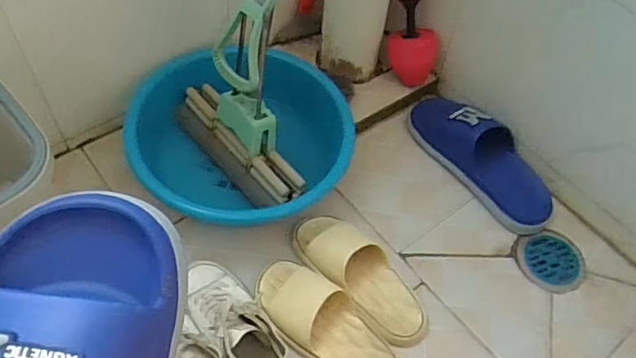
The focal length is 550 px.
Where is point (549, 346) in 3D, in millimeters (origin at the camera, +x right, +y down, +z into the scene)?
(345, 250, 814)

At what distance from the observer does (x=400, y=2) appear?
3.229 ft

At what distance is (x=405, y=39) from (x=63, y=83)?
591 millimetres

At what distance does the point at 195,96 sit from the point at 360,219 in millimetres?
351

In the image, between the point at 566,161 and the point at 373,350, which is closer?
the point at 373,350

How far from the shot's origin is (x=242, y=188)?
2.907 feet

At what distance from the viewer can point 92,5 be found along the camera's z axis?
32.15 inches

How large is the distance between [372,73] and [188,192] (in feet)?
1.440

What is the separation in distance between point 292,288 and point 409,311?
0.174 meters

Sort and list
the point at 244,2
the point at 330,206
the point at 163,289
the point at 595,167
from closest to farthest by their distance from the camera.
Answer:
the point at 163,289 < the point at 244,2 < the point at 330,206 < the point at 595,167

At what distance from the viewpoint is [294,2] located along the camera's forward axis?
3.461 feet

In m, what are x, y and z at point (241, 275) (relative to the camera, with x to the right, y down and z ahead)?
(-0.116, 0.146, 0.829)

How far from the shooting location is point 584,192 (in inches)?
40.04

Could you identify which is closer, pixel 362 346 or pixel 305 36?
pixel 362 346

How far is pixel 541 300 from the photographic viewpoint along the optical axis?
86.2cm

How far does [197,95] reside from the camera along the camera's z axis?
0.938 metres

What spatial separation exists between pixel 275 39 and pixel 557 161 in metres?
0.601

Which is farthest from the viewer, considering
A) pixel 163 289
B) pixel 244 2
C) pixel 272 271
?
pixel 272 271

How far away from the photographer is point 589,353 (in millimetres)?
808

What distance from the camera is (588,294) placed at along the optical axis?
87.7 cm

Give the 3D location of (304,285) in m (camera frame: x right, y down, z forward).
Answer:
(-0.019, 0.151, 0.774)

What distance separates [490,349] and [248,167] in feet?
1.483

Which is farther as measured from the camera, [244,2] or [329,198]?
[329,198]
